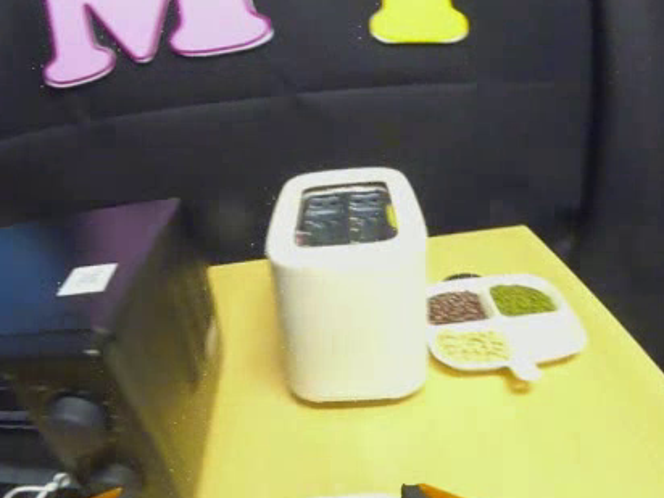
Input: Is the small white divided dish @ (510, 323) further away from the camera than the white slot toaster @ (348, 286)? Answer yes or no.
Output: Yes
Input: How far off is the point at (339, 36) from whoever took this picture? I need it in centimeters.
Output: 73.8cm
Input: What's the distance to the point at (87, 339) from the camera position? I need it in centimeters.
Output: 25.3cm
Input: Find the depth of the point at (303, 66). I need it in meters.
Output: 0.752m
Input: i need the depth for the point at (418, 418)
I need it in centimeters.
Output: 38.9cm
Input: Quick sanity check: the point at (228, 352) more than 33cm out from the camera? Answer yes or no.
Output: Yes
